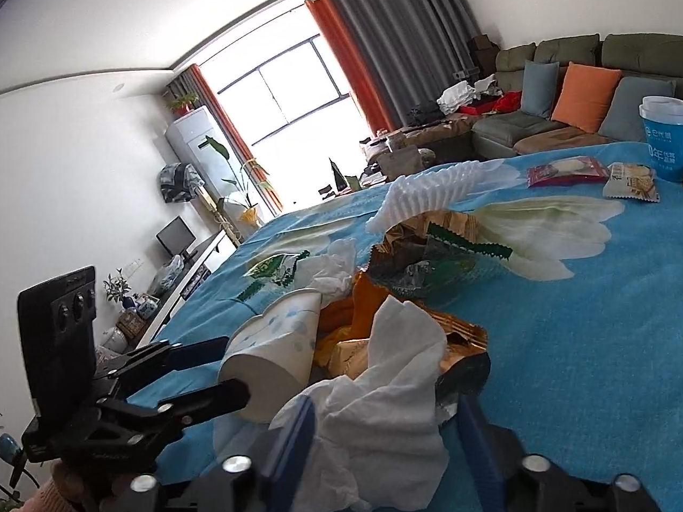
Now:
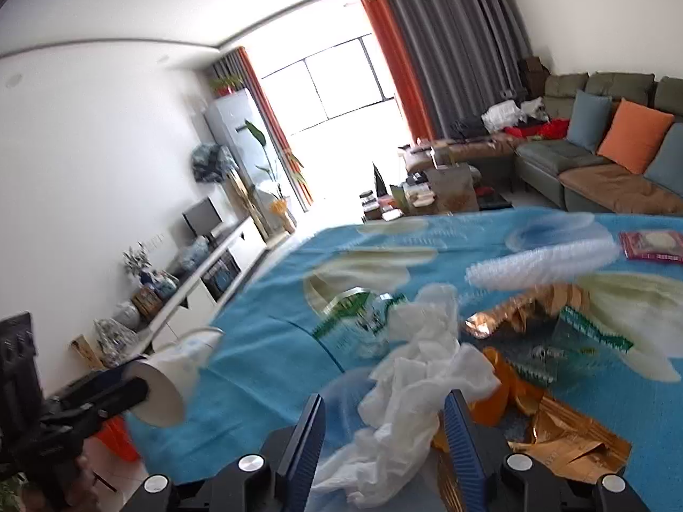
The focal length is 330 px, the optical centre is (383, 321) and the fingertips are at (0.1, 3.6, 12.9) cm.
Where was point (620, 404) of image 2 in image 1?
[501, 306]
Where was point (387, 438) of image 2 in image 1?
[261, 347]
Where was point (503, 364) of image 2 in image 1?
[368, 281]
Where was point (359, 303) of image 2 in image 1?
[274, 265]
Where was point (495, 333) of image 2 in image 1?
[373, 262]
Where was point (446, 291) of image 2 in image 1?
[347, 243]
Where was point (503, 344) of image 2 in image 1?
[388, 275]
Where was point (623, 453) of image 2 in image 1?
[482, 342]
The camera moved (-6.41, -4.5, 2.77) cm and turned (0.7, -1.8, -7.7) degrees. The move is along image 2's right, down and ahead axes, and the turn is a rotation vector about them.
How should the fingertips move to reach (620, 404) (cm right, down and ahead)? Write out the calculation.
Match in image 1: (501, 306)
Lens distortion: too large to triangulate
Estimated depth ≈ 15.1 cm
Right of the camera ≈ 13.8 cm
Down from the camera ≈ 4.8 cm
From the fingertips = (right, down, depth) - fingertips = (13.8, 4.8, 15.1) - (0.1, 3.6, 12.9) = (13.7, 1.2, 2.2) cm
Is that point where the fingertips would close? no
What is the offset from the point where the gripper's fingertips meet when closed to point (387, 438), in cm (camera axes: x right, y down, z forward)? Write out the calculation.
Match in image 1: (261, 347)
Lens distortion: small
Corrected for the turn = (261, 347) rotated by (-0.7, 1.8, 7.7) degrees = (270, 335)
Shift in x = 270 - 387 = -117 px
Pixels from centre = 270 - 383 = -113 px
Depth = (focal length × move right - pixels from centre × move ahead) / shift = (330 × (-6.41) - (-113) × 2.77) / (-117) = (-2115.3 - (-313.01)) / (-117) = -1802.29 / (-117) = 15.4 cm
Right of the camera ≈ 0.2 cm
Down from the camera ≈ 5.8 cm
From the fingertips = (right, down, depth) - fingertips = (0.2, 5.8, 15.4) - (0.1, 3.6, 12.9) = (0.1, 2.2, 2.5) cm
Is that point where the fingertips would close? no
